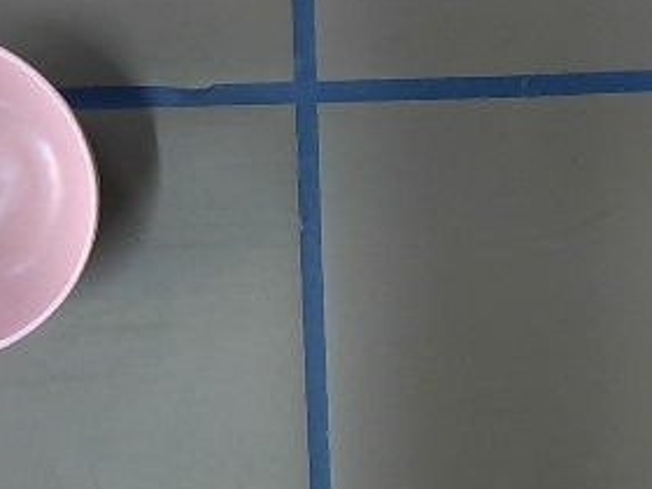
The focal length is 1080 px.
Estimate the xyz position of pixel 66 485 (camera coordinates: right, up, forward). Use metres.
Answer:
(-0.121, -0.113, 0.516)

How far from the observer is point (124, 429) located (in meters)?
0.511

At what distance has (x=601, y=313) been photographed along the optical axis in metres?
0.492

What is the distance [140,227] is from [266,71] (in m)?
0.091

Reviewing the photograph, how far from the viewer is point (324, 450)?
0.508 m

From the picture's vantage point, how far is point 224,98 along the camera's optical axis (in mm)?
488

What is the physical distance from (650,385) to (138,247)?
0.246 m

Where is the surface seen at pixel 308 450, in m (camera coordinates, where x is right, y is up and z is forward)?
(-0.008, -0.097, 0.508)

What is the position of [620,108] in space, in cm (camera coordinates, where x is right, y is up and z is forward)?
(13.3, 6.2, 47.9)

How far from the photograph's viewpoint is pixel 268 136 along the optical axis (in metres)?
0.489

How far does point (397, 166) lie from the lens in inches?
19.21

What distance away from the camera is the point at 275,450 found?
0.509 meters

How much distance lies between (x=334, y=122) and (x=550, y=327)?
0.138m

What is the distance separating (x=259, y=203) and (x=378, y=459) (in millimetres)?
133

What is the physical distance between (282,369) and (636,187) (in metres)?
0.183

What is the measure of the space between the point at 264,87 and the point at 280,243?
0.071 meters

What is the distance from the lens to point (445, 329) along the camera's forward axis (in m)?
0.497

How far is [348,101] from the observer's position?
485 mm
